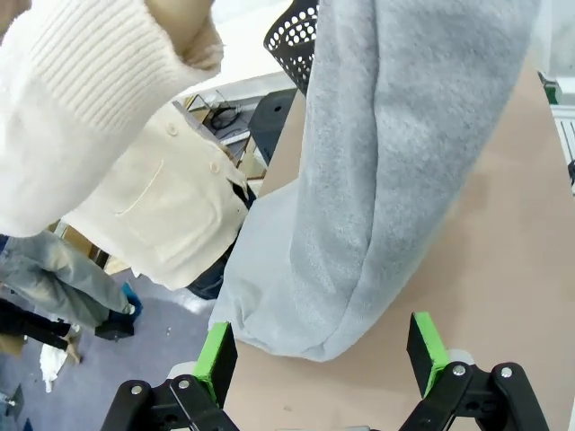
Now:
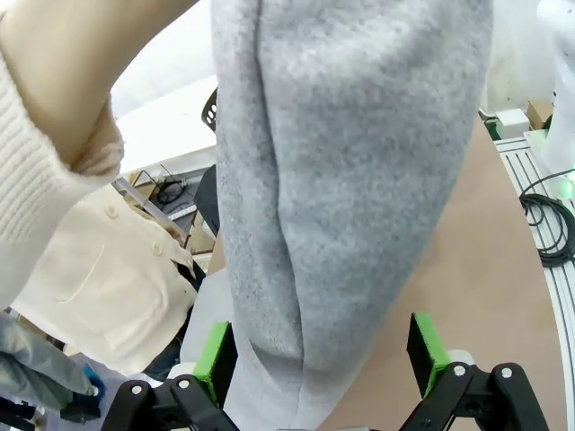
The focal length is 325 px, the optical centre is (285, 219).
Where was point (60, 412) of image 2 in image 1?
[95, 329]
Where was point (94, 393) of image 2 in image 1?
[130, 311]
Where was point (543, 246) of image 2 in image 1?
out of view
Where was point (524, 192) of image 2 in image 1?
[573, 161]
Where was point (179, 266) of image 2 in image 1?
[234, 185]
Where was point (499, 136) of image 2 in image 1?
[557, 102]
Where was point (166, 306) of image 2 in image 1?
[219, 222]
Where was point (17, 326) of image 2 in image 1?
[61, 244]
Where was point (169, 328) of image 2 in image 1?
[219, 244]
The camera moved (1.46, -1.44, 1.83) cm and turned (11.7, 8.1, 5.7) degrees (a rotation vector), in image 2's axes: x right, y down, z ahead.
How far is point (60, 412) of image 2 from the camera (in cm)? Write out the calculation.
Match in image 1: (95, 329)
Lens distortion: too large to triangulate
Depth ≈ 139.5 cm
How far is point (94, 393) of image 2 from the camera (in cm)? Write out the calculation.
Match in image 1: (130, 311)
Lens distortion: too large to triangulate
Depth ≈ 154.2 cm
